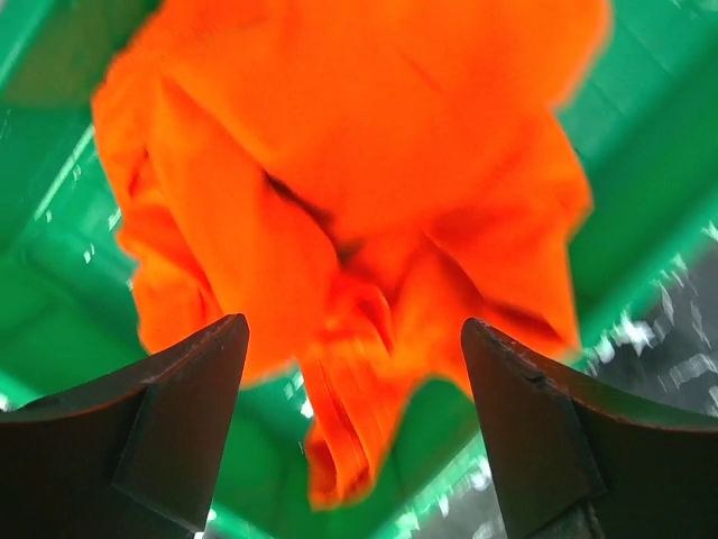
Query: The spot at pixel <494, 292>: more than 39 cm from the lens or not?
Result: No
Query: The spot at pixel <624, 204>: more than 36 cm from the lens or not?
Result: No
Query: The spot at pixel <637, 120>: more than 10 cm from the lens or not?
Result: Yes
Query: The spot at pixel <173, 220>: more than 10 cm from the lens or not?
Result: Yes
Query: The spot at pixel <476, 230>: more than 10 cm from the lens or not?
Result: Yes
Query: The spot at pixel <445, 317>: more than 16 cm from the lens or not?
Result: Yes
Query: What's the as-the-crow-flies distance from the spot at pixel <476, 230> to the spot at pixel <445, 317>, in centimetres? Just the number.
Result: 4.3
